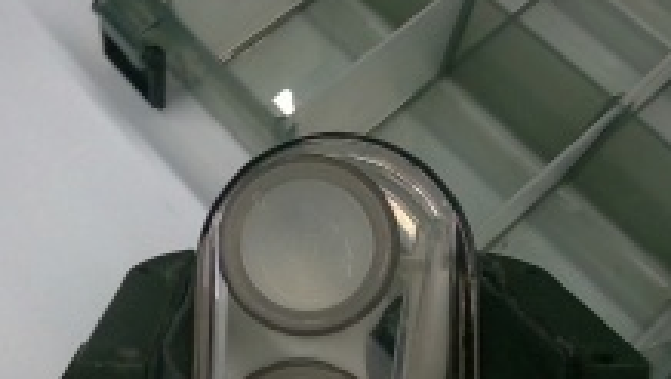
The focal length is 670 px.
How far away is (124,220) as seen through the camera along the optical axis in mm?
189

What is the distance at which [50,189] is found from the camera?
0.192 metres

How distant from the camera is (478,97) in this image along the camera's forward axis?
0.692 feet

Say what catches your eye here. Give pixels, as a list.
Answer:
- clear oval case [333, 355]
- box [583, 63]

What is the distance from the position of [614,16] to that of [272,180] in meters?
0.182

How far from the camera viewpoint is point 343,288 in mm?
81

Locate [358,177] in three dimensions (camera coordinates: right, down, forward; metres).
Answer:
(0.003, -0.001, 0.084)

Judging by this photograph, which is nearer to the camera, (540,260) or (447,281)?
(447,281)

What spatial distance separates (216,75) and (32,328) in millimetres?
85

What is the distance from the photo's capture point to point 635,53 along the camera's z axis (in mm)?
223

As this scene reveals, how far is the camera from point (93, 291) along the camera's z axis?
180 mm

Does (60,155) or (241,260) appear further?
(60,155)

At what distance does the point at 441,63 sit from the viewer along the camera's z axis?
0.206 m

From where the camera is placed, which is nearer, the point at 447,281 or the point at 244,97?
the point at 447,281

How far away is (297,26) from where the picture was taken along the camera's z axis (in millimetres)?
221

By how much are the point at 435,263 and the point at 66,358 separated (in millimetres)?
127

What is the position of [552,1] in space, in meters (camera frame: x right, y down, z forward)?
(0.069, -0.060, 0.231)

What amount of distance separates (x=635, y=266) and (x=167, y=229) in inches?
5.19
